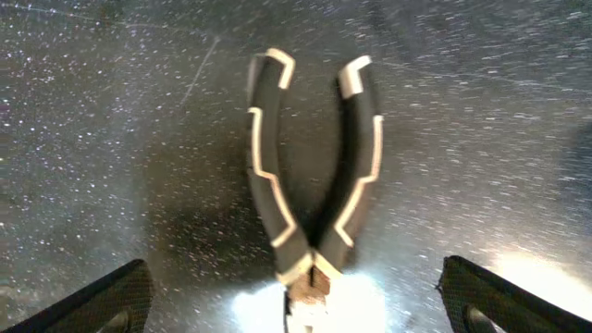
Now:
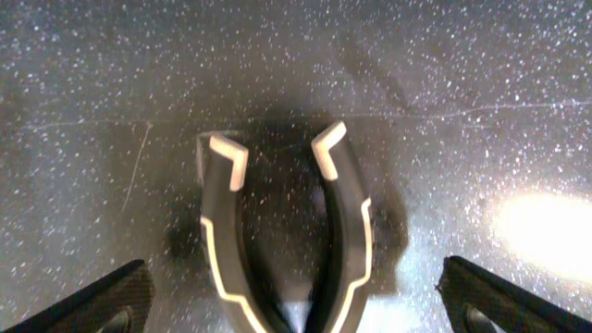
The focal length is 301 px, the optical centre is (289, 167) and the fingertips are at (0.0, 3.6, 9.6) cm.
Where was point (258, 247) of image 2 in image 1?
[285, 152]
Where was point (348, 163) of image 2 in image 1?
[369, 84]
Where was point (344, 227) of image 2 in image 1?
[359, 133]
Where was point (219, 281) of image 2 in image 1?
[259, 159]
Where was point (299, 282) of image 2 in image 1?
[314, 189]
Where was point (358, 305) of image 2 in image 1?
[364, 200]
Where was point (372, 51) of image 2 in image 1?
[392, 17]
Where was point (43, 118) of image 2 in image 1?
[135, 19]
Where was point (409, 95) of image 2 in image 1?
[414, 55]
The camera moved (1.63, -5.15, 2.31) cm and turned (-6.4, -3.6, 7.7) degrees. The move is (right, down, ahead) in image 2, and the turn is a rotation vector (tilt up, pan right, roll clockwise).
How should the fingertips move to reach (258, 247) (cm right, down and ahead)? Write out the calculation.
In image 1: (285, 152)
Lens distortion: small
With the camera's turn undone = (285, 152) rotated by (6.4, 3.6, -7.7) degrees = (300, 117)
Parallax in y = 117 - 247 = -130 px
Pixels from centre = 117 - 167 = -50 px
Depth = (focal length * move down - pixels from centre * move ahead) / parallax = (301 * (-5.15) - (-50) * 2.31) / (-130) = (-1550.15 - (-115.5)) / (-130) = -1434.65 / (-130) = 11.0 cm
Right of the camera = (x - centre x) * depth / focal length = (258 - 289) * 11.0 / 301 = -1.1 cm
Down from the camera = (y - centre y) * depth / focal length = (247 - 167) * 11.0 / 301 = 2.9 cm
Offset = (right, down, depth) - fingertips = (-1.1, 2.9, 11.0) - (0.0, 3.6, 9.6) = (-1.1, -0.7, 1.4) cm
Is that point where the fingertips would close? maybe
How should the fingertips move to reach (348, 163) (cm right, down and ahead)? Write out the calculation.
In image 1: (369, 84)
Lens distortion: small
With the camera's turn undone = (369, 84) rotated by (6.4, 3.6, -7.7) degrees = (378, 33)
Parallax in y = 33 - 163 = -130 px
Pixels from centre = 33 - 167 = -134 px
Depth = (focal length * move down - pixels from centre * move ahead) / parallax = (301 * (-5.15) - (-134) * 2.31) / (-130) = (-1550.15 - (-309.54)) / (-130) = -1240.61 / (-130) = 9.5 cm
Right of the camera = (x - centre x) * depth / focal length = (348 - 289) * 9.5 / 301 = 1.9 cm
Down from the camera = (y - centre y) * depth / focal length = (163 - 167) * 9.5 / 301 = -0.1 cm
Offset = (right, down, depth) - fingertips = (1.9, -0.1, 9.5) - (0.0, 3.6, 9.6) = (1.9, -3.7, -0.1) cm
Is that point where the fingertips would close? no
